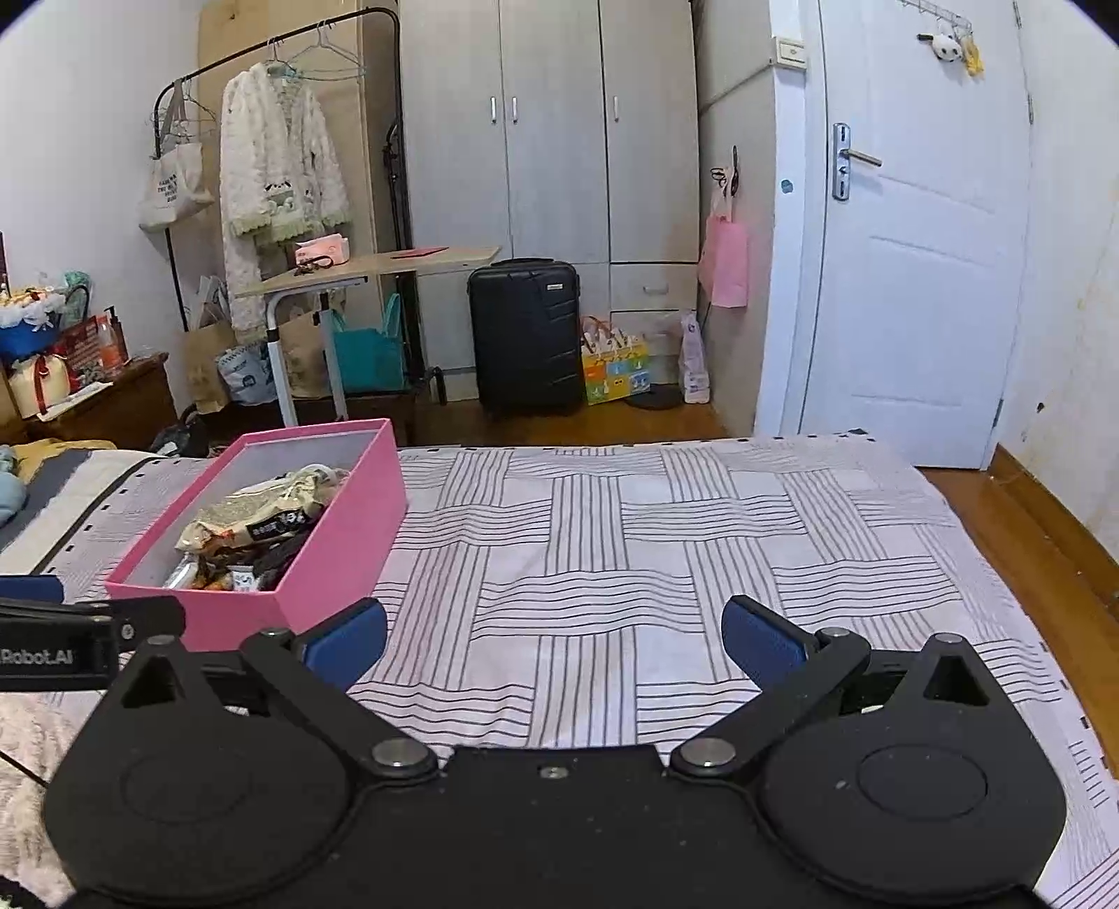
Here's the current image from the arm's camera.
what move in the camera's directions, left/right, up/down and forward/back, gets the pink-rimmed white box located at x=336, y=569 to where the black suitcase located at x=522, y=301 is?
8.4 cm right, 66.9 cm up, 122.8 cm forward.

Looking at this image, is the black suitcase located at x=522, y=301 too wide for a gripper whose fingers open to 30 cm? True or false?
True.

